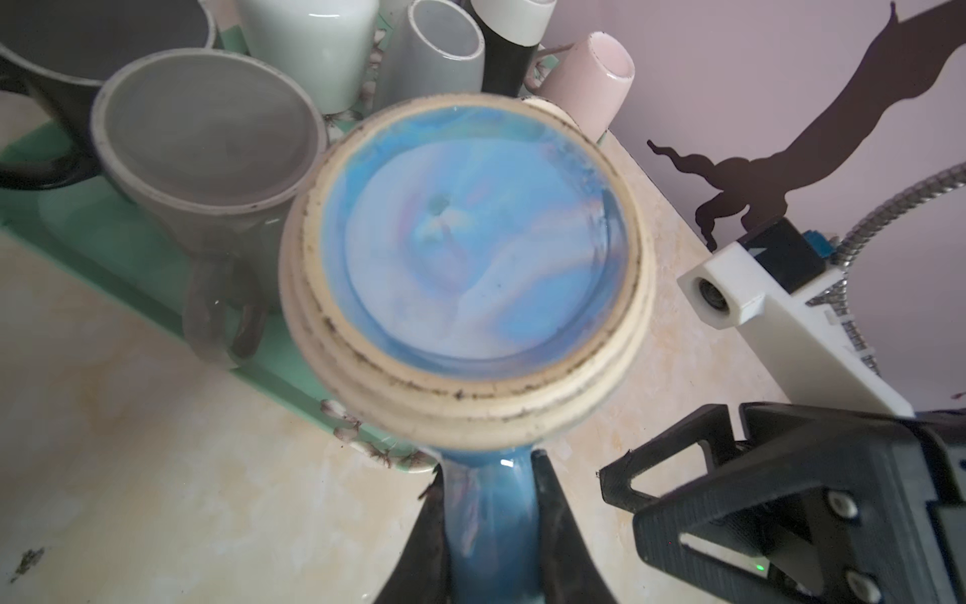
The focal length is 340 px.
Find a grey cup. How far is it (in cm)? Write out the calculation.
Location: (434, 57)
Edges: (385, 55), (484, 55)
Span in pixels = 484 - 385 = 99 px
True span ≈ 6.7 cm
Depth = focal length * true span / span in pixels = 340 * 6.7 / 99 = 23.0 cm
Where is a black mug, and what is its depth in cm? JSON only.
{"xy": [511, 21], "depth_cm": 28.5}
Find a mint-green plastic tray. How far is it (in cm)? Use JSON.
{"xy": [98, 248], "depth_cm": 19.6}
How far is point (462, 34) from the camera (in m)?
0.227
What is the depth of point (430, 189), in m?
0.072
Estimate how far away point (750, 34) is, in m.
0.367
